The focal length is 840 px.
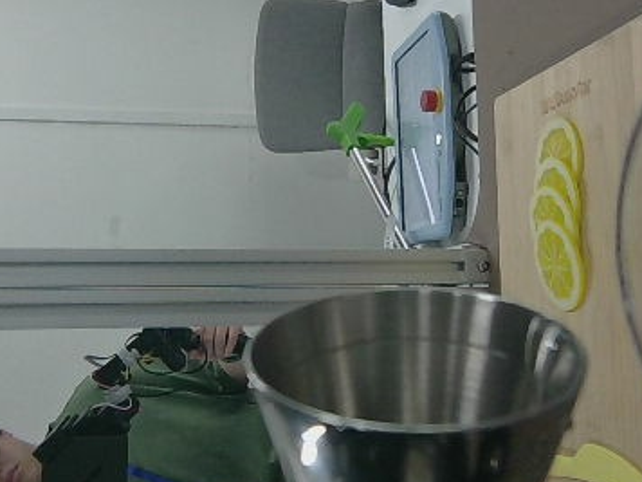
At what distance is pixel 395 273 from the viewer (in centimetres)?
68.5

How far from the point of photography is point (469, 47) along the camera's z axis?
1.03 meters

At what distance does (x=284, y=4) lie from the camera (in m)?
2.30

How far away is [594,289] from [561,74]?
0.14 meters

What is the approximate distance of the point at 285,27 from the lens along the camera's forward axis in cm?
230.4

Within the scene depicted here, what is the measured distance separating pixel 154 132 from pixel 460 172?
1.73m

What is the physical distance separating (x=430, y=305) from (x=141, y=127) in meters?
2.48

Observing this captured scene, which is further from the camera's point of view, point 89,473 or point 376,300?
point 89,473

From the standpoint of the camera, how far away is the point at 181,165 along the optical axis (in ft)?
8.56

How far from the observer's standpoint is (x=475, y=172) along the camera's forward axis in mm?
1019

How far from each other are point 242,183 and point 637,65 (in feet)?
7.31

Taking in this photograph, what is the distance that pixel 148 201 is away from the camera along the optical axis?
258.4 centimetres

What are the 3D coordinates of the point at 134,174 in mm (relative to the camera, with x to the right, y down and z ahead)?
(-571, -205, 2581)

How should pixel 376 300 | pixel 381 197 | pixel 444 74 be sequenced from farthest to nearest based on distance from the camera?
pixel 381 197 → pixel 444 74 → pixel 376 300

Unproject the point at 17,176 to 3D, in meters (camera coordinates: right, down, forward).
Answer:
(-0.902, -0.194, 2.515)

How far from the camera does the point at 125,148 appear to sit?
2.58 m

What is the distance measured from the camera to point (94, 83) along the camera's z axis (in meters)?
2.58

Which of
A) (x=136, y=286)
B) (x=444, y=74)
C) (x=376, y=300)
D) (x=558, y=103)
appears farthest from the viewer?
(x=444, y=74)

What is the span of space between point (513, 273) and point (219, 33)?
7.224 ft

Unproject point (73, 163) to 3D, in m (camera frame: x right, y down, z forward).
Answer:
(-0.748, -0.235, 2.548)

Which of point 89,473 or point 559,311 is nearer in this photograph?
point 559,311

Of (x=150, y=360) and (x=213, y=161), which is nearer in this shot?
(x=150, y=360)

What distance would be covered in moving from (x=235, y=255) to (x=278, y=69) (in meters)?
1.71
